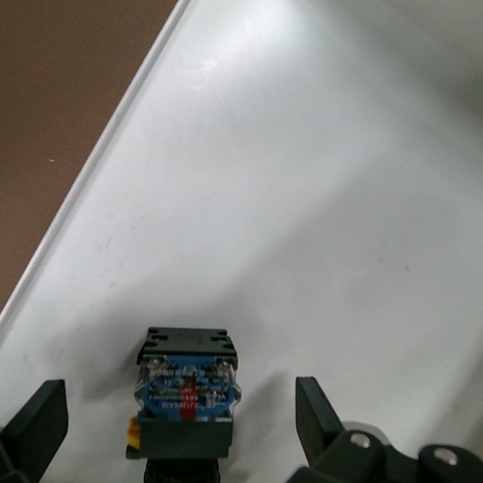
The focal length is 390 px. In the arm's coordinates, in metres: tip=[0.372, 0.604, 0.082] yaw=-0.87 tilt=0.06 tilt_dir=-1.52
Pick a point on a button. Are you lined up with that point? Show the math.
Button: pixel (185, 395)
Going straight down, the gripper lands at: (181, 384)
Gap right in the picture ≈ 0.001 m
Gap up in the picture ≈ 0.011 m, ignoring height (the point only appears below the landing spot because of the viewpoint)
Picture right, in the arm's axes = (cos(yaw), sin(yaw)) = (cos(-0.87), sin(-0.87)) = (0.645, -0.764)
Picture up, in the arm's axes = (-sin(yaw), cos(yaw)) = (0.764, 0.645)
Move = gap right × picture right + gap up × picture up = 0.001 × (0.645, -0.764) + 0.011 × (0.764, 0.645) = (0.009, 0.006) m
Goal = tip + move = (0.372, 0.604) + (0.009, 0.006) = (0.381, 0.610) m
Length of the move = √(0.009² + 0.006²) = 0.011 m
Lined up (within 0.02 m)? 0.011 < 0.02, so yes
